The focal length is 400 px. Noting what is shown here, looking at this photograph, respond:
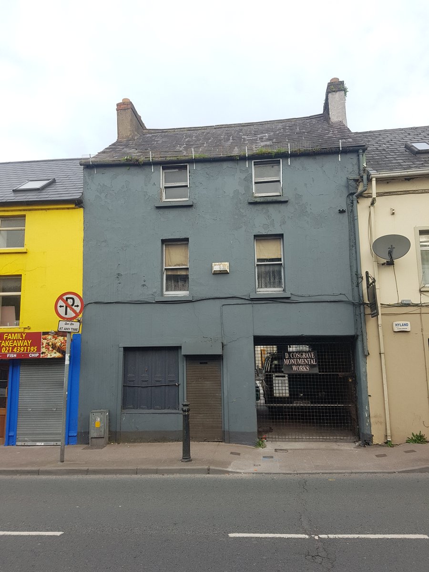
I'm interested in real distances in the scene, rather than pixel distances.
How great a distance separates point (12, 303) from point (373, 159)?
11.6 m

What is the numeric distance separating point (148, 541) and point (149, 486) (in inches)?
95.3

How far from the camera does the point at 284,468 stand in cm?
840

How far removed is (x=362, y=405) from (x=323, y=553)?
6.13 m

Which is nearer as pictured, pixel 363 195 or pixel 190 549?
pixel 190 549

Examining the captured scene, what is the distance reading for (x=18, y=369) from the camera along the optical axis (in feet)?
37.0

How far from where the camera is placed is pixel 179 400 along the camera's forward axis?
35.2 ft

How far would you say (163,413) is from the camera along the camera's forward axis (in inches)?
420

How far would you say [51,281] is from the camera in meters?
11.5

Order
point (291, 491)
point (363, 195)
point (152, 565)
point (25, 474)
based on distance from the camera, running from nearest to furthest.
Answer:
point (152, 565) → point (291, 491) → point (25, 474) → point (363, 195)

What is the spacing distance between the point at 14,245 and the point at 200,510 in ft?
31.3

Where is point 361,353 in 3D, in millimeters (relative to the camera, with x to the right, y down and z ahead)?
(3804, 1745, 10352)

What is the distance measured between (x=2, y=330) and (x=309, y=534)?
980 centimetres

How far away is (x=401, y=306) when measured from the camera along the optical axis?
410 inches

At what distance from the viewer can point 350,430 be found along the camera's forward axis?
10.8 metres

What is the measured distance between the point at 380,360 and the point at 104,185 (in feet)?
29.8

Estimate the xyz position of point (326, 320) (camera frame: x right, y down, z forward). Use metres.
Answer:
(2.98, 0.92, 10.67)

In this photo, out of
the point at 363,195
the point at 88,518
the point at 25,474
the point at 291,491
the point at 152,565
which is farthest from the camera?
the point at 363,195

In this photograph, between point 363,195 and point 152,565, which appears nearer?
point 152,565

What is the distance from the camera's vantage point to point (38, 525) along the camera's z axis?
18.1 ft

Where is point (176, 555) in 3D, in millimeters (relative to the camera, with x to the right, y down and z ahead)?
(-433, 3073, 4570)

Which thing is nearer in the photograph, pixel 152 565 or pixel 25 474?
pixel 152 565

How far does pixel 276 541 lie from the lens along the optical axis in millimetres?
4895
